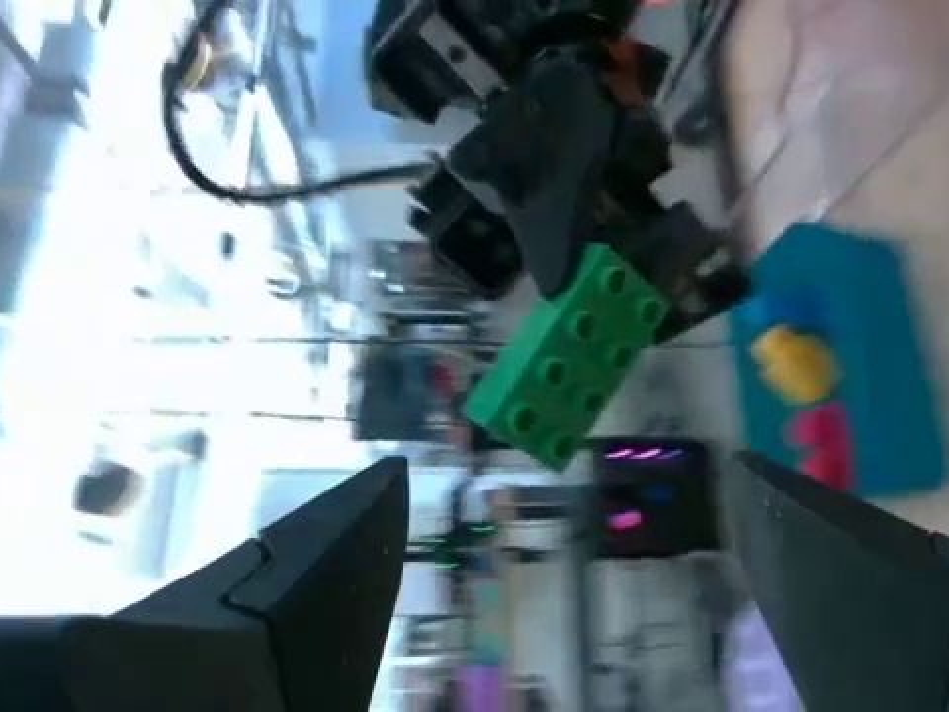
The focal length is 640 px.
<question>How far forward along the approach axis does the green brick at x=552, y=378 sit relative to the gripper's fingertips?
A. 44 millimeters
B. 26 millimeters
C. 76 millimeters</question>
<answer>C.</answer>
